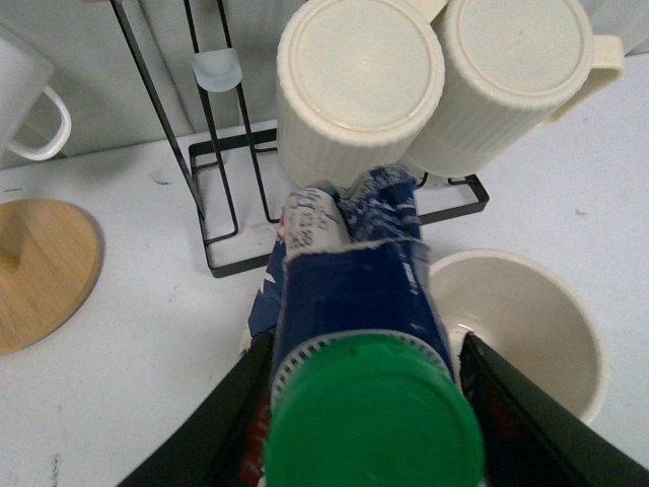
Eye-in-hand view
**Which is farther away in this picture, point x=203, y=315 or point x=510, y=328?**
Point x=203, y=315.

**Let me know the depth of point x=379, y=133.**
6.9 inches.

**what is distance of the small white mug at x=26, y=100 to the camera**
8.3 inches.

